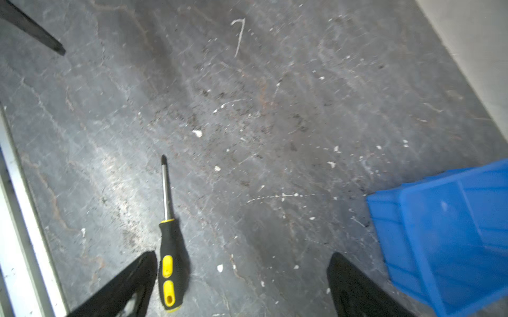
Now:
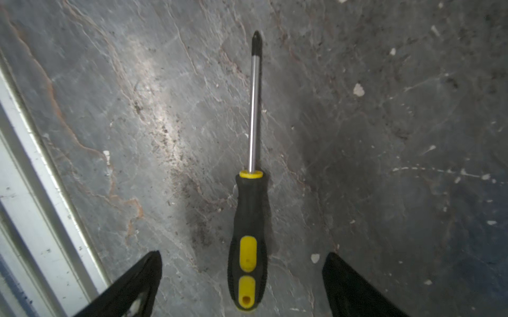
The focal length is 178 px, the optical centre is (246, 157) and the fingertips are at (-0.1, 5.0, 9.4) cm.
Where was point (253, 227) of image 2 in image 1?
[169, 249]
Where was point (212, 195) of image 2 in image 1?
[148, 240]
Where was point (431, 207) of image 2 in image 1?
[276, 217]
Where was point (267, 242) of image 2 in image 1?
[185, 262]
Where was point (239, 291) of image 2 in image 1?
[164, 293]
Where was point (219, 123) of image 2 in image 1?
[149, 198]
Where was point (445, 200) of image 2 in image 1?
[282, 212]
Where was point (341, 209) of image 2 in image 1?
[227, 231]
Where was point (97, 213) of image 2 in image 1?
[72, 272]
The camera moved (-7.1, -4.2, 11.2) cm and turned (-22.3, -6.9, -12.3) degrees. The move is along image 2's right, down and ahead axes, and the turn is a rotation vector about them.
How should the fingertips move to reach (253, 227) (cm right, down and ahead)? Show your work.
In image 1: (169, 249)
Lens distortion: small
Corrected for the turn = (169, 249) rotated by (22.3, 6.9, 12.3) degrees = (191, 158)
Parallax in y = 158 − 227 = -69 px
Pixels from centre = 158 − 157 = 1 px
Depth = (focal length × move down − pixels from centre × move ahead) ÷ parallax = (178 × (-4.2) − 1 × 11.2) ÷ (-69) = (-747.6 − 11.2) ÷ (-69) = -758.8 ÷ (-69) = 11.0 cm
Right of the camera ≈ 0.4 cm
Down from the camera ≈ 4.1 cm
Offset = (right, down, depth) − fingertips = (0.4, 4.1, 11.0) − (-0.1, 5.0, 9.4) = (0.5, -0.9, 1.6) cm
Between the fingers? no
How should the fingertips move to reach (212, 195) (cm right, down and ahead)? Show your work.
In image 1: (148, 240)
Lens distortion: small, but non-square pixels can throw off triangulation
Depth by eye ≈ 11.8 cm
Right of the camera = (x − centre x) × depth ÷ focal length = (212 − 246) × 11.8 ÷ 178 = -2.3 cm
Down from the camera = (y − centre y) × depth ÷ focal length = (195 − 157) × 11.8 ÷ 178 = 2.5 cm
Offset = (right, down, depth) − fingertips = (-2.3, 2.5, 11.8) − (-0.1, 5.0, 9.4) = (-2.2, -2.5, 2.4) cm
Between the fingers? no
